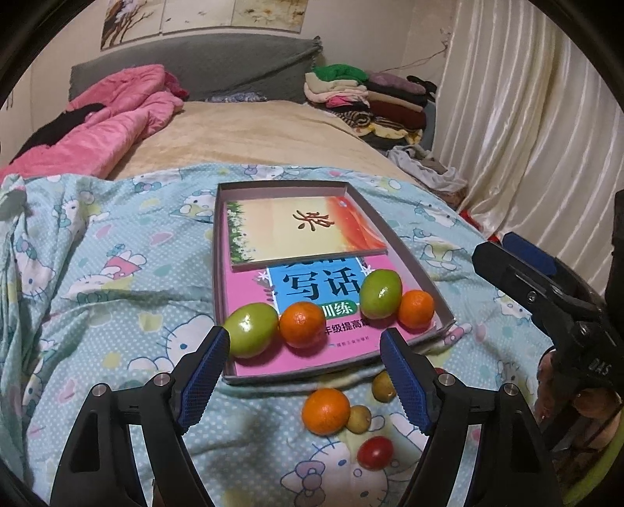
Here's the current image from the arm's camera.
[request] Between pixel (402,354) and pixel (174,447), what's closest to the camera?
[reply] Pixel (174,447) is closer to the camera.
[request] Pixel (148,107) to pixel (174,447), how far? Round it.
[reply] About 125 cm, straight-line.
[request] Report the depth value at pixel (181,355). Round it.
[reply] Somewhere near 18 cm.
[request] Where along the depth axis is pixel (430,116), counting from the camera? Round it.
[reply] 138 cm or so.
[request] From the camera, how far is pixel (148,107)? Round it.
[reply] I'd estimate 74 cm.
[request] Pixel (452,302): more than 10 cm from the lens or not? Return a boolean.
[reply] true
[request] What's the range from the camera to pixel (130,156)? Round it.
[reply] 49 cm.
